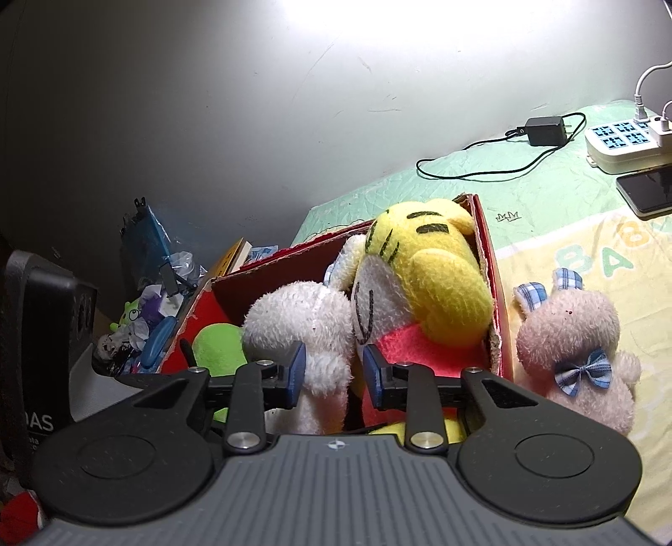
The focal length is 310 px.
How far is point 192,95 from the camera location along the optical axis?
56.2cm

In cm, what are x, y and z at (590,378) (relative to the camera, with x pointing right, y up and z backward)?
(15.8, -6.7, -14.0)

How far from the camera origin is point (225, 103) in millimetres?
570

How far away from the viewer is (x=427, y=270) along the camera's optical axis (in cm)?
12.8

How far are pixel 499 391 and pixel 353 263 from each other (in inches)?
5.52

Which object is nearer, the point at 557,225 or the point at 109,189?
the point at 557,225

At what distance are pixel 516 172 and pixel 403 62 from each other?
0.902 ft

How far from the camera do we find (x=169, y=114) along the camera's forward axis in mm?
600

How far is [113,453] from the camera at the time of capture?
0.042 meters

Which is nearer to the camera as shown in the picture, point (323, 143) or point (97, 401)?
point (97, 401)

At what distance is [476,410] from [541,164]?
45.9 cm

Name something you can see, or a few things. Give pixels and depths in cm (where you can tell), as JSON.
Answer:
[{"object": "white plush", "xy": [303, 319], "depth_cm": 16.7}, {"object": "box", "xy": [495, 294]}]

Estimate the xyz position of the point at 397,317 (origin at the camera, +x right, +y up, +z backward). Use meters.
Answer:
(0.029, -0.022, -0.149)

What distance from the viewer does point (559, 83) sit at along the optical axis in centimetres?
39.0

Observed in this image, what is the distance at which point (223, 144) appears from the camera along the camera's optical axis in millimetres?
642

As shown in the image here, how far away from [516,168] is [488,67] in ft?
0.666

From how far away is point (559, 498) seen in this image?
3.3 centimetres

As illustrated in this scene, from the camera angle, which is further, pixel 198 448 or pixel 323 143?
pixel 323 143
